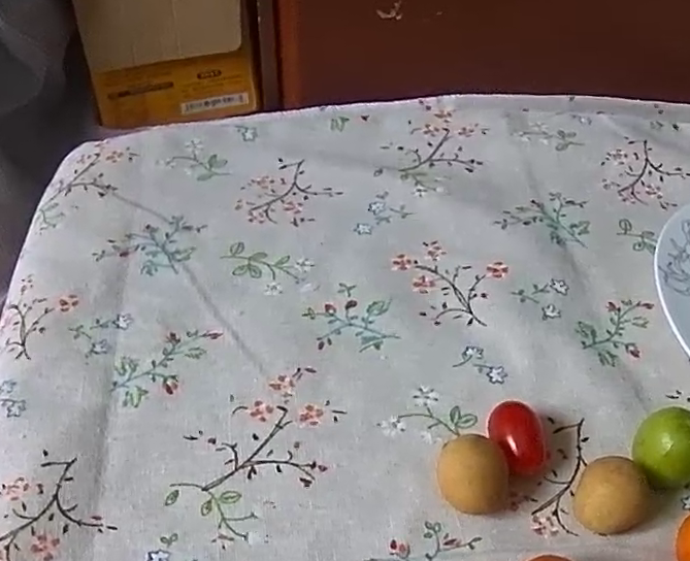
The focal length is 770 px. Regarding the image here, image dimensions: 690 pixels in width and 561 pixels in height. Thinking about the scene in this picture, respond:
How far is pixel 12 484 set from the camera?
0.894ft

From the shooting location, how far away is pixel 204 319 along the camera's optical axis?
1.133 ft

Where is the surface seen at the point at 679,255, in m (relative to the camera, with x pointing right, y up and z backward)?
(0.165, 0.018, -0.359)

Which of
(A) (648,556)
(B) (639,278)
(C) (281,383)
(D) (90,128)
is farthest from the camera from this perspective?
(D) (90,128)

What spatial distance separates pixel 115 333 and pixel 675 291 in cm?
25.8

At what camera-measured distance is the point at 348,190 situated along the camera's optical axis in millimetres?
415

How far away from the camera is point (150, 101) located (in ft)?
1.97

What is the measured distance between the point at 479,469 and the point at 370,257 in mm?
143

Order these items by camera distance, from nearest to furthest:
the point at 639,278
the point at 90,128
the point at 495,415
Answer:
the point at 495,415, the point at 639,278, the point at 90,128

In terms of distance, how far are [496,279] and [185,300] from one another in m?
0.14

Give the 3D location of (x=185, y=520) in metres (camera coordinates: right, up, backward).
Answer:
(-0.059, -0.086, -0.267)

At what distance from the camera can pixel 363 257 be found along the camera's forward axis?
376 millimetres

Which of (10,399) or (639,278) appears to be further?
(639,278)

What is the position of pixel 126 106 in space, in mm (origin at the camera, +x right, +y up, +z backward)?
(-176, 146, -601)

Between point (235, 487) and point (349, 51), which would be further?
point (349, 51)

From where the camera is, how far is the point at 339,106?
18.31 inches

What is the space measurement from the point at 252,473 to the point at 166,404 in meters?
0.05

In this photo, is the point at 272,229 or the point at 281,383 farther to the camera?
the point at 272,229

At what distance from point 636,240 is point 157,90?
0.39m

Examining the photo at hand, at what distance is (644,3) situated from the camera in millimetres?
427

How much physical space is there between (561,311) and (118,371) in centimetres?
20.0

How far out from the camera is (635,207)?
409mm

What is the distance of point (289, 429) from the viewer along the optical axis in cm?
29.9
